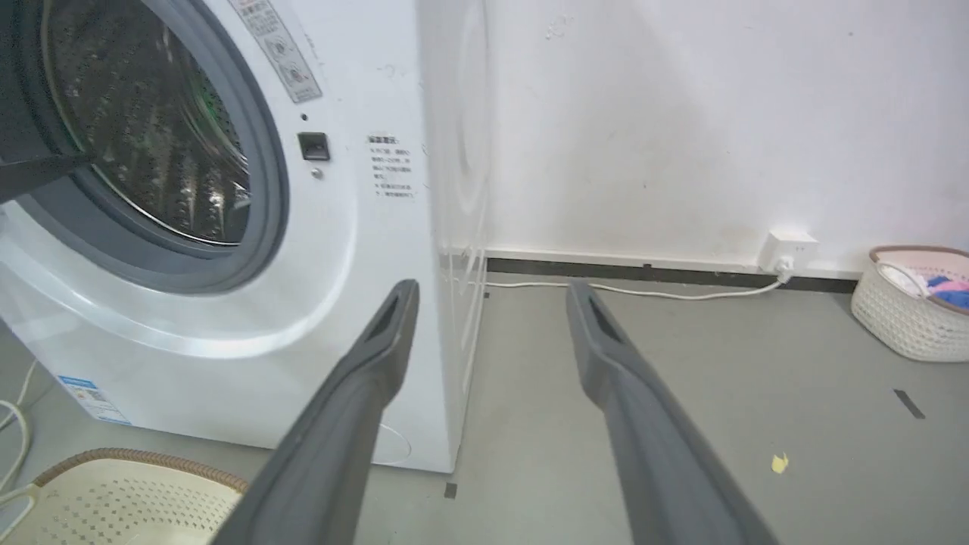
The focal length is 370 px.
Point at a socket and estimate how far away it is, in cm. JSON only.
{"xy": [792, 244], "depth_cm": 80.6}
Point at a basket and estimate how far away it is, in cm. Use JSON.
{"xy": [119, 494], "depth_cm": 44.0}
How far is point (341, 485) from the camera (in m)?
0.06
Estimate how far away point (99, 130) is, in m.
0.41
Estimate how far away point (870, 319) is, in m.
0.77
